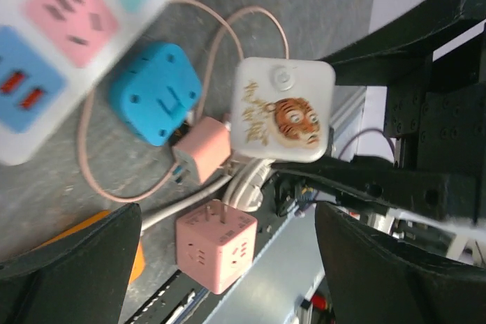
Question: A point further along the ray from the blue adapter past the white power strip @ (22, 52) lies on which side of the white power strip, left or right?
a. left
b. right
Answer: a.

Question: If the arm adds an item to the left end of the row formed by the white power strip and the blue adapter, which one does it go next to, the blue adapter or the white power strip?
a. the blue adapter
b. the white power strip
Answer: b.

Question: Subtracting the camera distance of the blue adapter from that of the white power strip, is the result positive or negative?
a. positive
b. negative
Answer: b.

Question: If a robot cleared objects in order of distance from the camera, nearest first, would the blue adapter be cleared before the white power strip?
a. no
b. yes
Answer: a.

